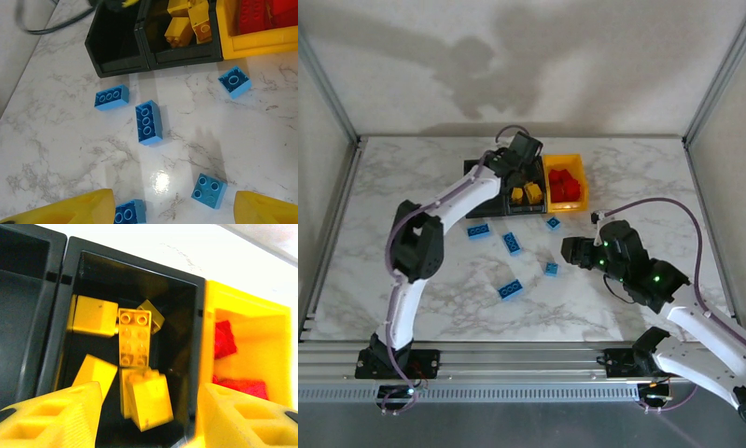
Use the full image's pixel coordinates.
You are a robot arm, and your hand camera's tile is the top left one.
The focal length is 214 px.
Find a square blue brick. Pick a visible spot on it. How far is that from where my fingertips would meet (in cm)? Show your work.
Where the fingertips would meet: at (174, 201), depth ≈ 9.3 cm
Square blue brick: at (208, 191), depth ≈ 25.0 cm
Ahead = object depth - fingertip depth = 25.0 - 9.3 = 15.7 cm
Right of the fingertips ≈ 4.1 cm
Down from the fingertips ≈ 4.9 cm
Distance = sqrt(ahead^2 + right^2 + down^2) = sqrt(15.7^2 + 4.1^2 + 4.9^2) = 17.0 cm
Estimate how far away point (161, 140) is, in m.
0.319
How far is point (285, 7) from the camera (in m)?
0.265
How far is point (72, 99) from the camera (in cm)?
47.0
